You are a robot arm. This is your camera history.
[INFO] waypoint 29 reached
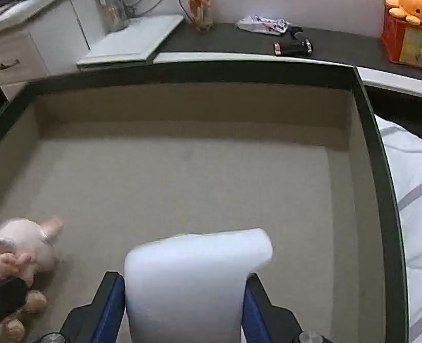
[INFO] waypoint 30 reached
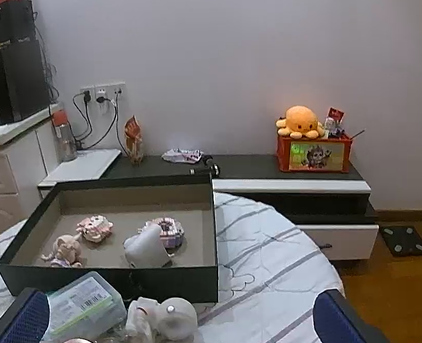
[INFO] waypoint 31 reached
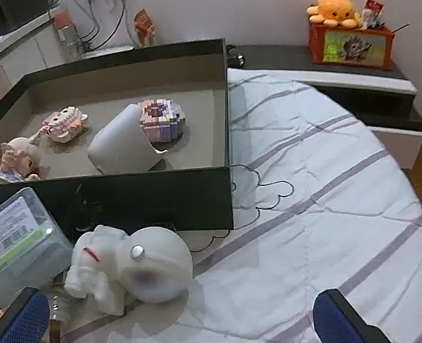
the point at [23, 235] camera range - 6 inches
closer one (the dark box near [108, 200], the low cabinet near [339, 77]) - the dark box
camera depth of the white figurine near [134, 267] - 6 inches
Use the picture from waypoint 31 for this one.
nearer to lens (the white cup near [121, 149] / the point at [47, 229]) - the point at [47, 229]
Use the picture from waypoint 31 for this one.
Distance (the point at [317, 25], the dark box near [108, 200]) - 44 inches
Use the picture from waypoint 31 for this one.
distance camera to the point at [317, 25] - 41 inches
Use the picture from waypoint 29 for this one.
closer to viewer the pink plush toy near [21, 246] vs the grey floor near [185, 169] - the pink plush toy
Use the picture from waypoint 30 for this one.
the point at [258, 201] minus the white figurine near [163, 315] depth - 40 inches
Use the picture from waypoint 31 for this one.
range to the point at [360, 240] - 8 inches
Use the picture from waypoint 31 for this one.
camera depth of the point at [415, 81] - 51 inches
